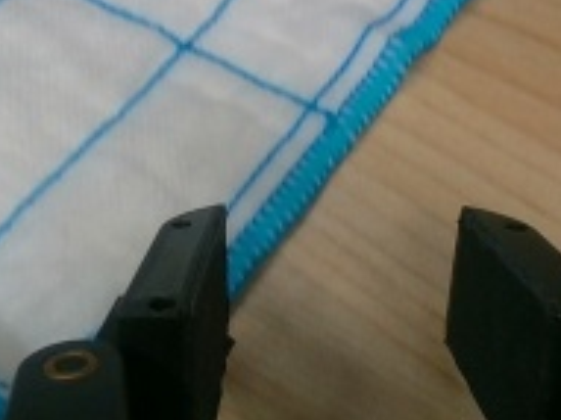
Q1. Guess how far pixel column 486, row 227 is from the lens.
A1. It's about 8.6 centimeters away.

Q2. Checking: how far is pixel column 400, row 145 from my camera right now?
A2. It's 13.6 centimeters away.

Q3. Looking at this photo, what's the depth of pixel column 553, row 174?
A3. Estimated at 13.2 centimeters.

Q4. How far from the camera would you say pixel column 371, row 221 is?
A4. Pixel column 371, row 221 sits about 12.8 centimeters away.

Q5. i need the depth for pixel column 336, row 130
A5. About 13.8 centimeters.

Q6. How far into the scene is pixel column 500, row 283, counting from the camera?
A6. It's about 7.8 centimeters away.

